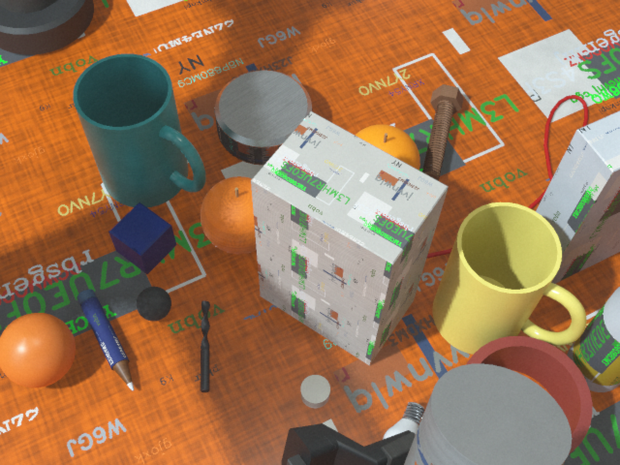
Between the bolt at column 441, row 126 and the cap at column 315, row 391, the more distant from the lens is the bolt.
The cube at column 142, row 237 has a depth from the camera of 24.7 inches.
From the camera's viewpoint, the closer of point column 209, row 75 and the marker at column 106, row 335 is the marker at column 106, row 335.
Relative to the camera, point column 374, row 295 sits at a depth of 20.4 inches.
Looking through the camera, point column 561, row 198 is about 22.3 inches away.
